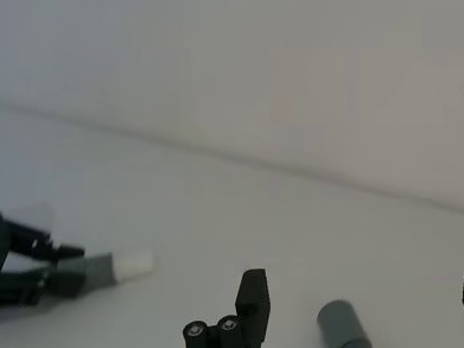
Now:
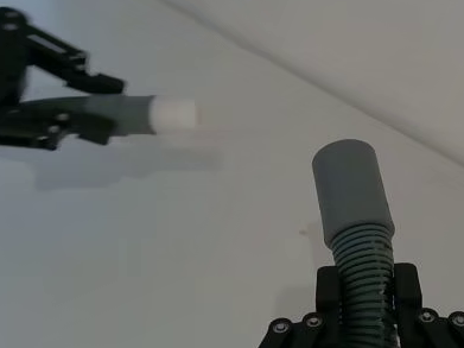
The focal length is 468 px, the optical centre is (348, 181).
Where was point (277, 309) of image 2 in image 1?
hidden
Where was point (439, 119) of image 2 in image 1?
[341, 156]
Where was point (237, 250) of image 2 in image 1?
[196, 289]
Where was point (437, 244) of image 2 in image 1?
[364, 246]
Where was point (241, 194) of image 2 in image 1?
[187, 248]
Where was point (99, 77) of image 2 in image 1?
moved
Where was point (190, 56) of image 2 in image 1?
[109, 154]
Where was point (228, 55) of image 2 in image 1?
[145, 147]
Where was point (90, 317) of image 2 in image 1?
out of view
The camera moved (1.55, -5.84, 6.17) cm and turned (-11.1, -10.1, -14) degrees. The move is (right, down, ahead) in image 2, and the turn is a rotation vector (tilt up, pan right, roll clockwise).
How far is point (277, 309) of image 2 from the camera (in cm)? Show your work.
Same point in image 1: hidden, so can't triangulate
Depth ≈ 28.9 cm
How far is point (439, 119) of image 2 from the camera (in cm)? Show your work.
Same point in image 1: (341, 156)
Lens distortion: small
With the camera's turn undone = (341, 156) rotated by (11.1, 10.1, 14) degrees = (443, 72)
Shift in y = 72 - 119 = -47 px
Pixels from centre = 72 - 181 = -109 px
Depth = (focal length × move down - pixels from centre × move ahead) / shift = (468 × (-5.84) - (-109) × 6.17) / (-47) = (-2733.12 - (-672.53)) / (-47) = -2060.59 / (-47) = 43.8 cm
